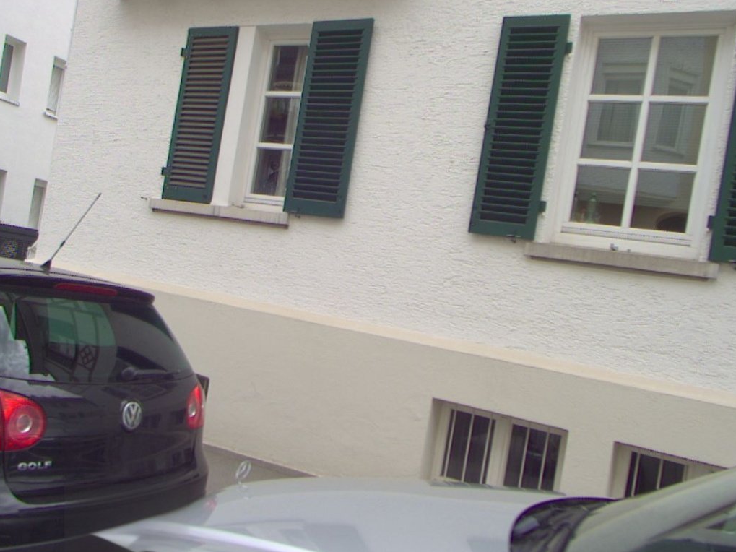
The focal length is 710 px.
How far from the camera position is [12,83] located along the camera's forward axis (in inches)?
591

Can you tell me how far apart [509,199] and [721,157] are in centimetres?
134

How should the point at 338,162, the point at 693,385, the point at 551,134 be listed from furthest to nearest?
the point at 338,162
the point at 551,134
the point at 693,385

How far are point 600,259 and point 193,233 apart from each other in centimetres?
358

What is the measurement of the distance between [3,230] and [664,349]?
1191cm

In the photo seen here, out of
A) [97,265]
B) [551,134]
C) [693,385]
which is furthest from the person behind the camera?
[97,265]

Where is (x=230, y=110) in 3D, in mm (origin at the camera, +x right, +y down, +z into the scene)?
(-1265, -1454, 6476)

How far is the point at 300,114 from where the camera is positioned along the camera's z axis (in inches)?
238

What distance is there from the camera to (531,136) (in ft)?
17.0

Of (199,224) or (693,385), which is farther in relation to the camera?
(199,224)

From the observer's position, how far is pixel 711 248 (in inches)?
186

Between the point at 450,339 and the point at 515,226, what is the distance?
0.92 m

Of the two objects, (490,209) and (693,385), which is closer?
(693,385)

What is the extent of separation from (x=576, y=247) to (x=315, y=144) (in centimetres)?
226

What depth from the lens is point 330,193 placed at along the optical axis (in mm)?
5825

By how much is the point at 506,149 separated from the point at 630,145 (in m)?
0.90

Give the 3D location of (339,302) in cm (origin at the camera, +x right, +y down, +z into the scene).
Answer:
(-25, 21, 585)

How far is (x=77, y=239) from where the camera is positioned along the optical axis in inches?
282

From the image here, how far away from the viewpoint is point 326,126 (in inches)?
232

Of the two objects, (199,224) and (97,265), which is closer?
(199,224)

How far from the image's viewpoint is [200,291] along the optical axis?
6.41m

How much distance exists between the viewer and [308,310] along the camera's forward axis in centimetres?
594

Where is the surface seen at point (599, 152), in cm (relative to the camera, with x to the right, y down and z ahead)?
(169, -87, 541)
